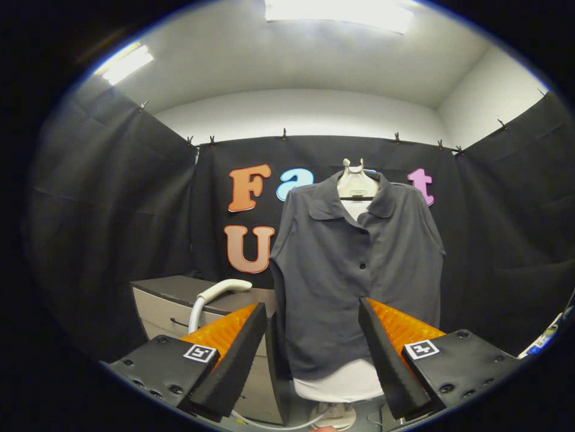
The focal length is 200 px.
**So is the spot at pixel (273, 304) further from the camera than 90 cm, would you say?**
No

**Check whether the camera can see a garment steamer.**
Yes

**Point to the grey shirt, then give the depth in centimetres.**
(357, 270), 43.4 cm

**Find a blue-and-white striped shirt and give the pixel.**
Not in the image

